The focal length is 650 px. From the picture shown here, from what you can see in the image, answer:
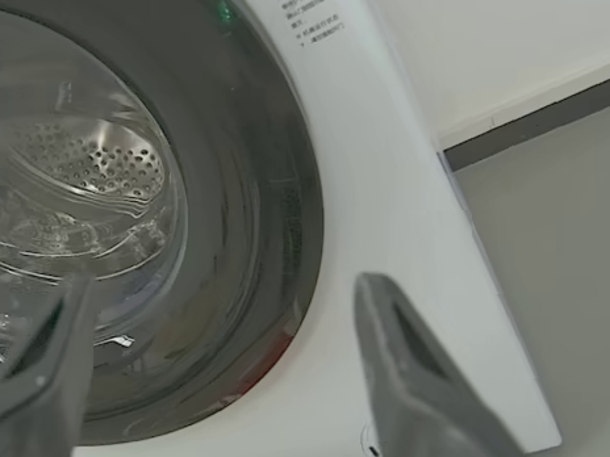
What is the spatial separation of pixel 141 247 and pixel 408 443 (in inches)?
19.46

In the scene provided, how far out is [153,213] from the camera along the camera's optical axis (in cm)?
54.0

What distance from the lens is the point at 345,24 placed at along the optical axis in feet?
1.365

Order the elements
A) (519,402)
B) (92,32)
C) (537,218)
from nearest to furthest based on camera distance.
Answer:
(92,32)
(519,402)
(537,218)

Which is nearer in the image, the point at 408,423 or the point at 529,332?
the point at 408,423

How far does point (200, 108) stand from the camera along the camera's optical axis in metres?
0.414

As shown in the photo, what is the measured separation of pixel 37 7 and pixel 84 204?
195 millimetres

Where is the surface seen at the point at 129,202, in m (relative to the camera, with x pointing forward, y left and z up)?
(0.544, 0.151, 0.022)

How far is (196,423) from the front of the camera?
61.5cm

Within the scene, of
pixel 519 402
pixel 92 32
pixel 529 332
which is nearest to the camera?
pixel 92 32

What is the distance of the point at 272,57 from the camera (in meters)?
0.389

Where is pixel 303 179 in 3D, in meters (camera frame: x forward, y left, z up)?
(0.427, 0.004, 0.031)

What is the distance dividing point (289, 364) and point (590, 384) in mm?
337

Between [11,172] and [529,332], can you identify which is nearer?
[11,172]

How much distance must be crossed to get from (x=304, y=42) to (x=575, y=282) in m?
0.551

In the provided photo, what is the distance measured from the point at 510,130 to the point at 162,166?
73.2cm

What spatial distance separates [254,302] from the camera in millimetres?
488

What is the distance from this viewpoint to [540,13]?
1.004 metres

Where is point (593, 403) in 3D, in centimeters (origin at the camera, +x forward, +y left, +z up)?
(69.2, -28.5, -17.7)

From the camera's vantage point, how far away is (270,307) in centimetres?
48.7

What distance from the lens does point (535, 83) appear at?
3.477ft

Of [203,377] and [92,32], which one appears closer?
[92,32]

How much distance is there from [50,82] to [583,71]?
839 millimetres
